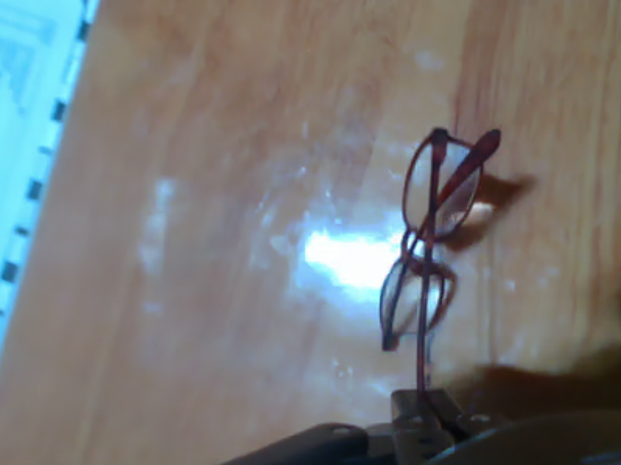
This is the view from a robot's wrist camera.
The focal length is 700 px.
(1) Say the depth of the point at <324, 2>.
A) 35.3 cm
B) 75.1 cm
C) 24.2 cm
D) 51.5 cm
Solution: A
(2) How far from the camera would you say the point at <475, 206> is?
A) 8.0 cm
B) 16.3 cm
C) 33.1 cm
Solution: C
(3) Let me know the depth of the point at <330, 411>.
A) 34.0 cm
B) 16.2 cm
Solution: A
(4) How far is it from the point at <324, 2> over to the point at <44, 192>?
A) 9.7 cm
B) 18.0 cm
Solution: B
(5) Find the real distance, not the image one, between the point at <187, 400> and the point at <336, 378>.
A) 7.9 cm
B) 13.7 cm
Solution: A
